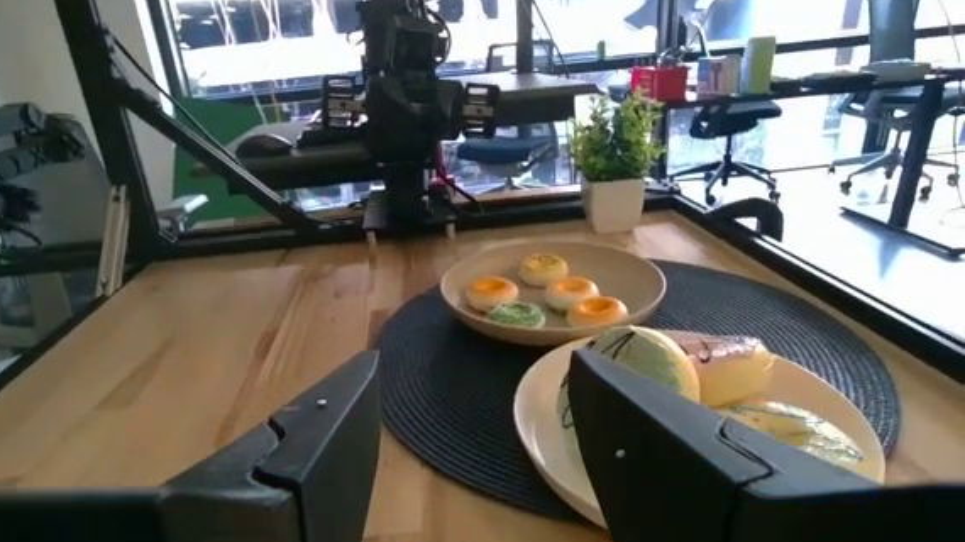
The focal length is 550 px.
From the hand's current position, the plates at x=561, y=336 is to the right.
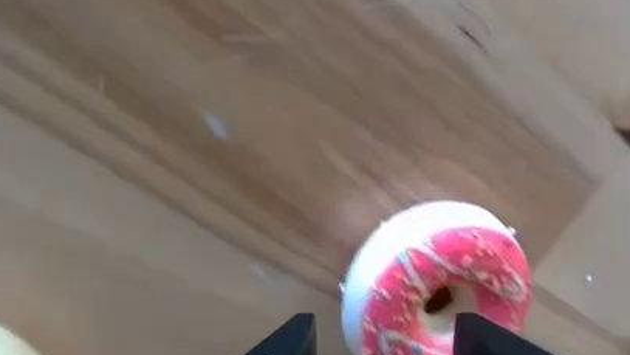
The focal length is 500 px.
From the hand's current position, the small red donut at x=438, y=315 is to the right.
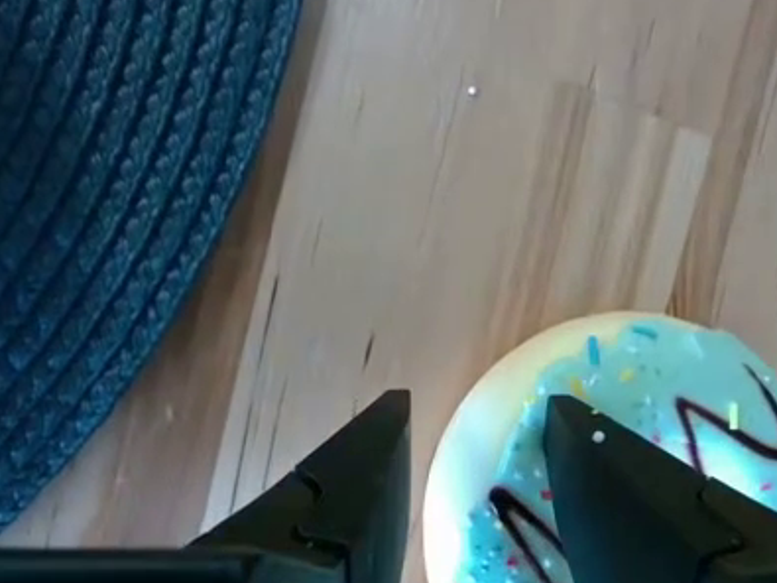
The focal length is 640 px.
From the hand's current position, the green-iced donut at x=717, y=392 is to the right.
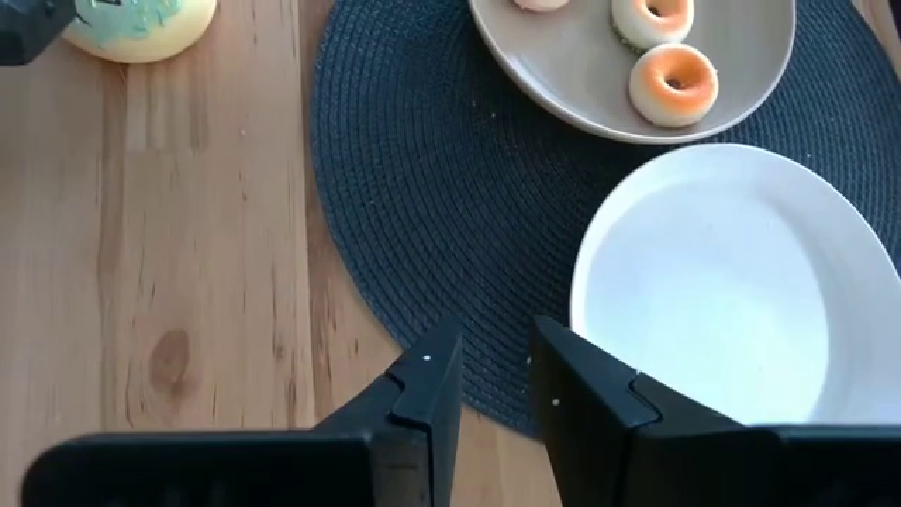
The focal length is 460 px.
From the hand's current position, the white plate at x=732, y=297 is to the right.
